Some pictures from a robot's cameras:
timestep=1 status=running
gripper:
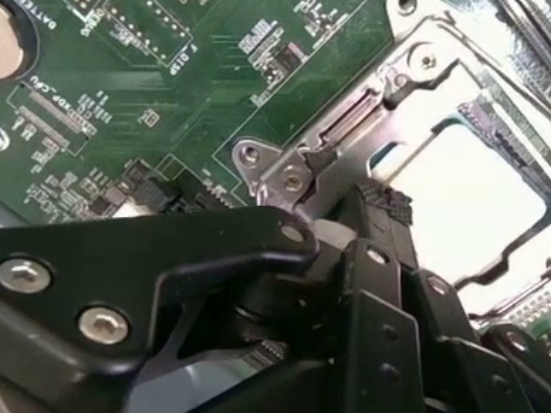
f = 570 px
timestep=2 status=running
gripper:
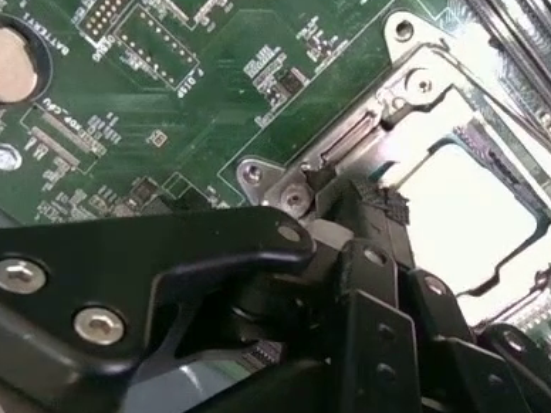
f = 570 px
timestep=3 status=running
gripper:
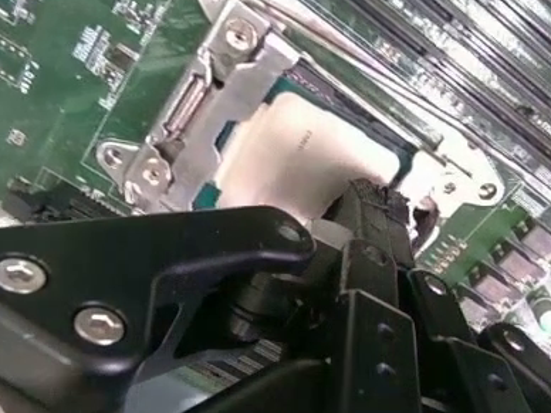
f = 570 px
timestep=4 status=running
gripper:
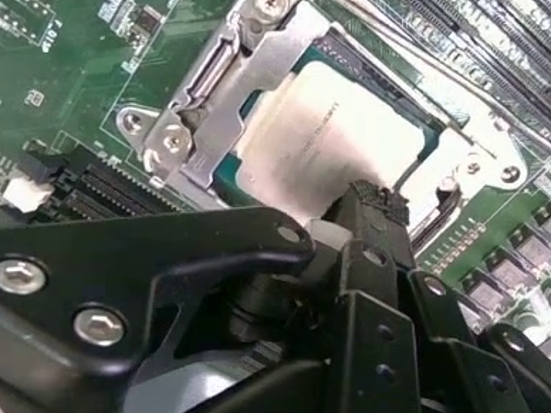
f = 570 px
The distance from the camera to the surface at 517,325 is one hundred seventy-eight millimetres.
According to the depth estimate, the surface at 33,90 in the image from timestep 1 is one hundred fifty-six millimetres from the camera.
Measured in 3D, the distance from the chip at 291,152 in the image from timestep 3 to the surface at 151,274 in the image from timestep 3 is seventy-eight millimetres.
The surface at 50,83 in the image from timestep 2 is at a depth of one hundred fifty-eight millimetres.
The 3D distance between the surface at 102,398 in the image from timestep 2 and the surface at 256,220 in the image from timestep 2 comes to forty-nine millimetres.
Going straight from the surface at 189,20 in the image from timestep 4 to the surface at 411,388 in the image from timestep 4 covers one hundred thirteen millimetres.
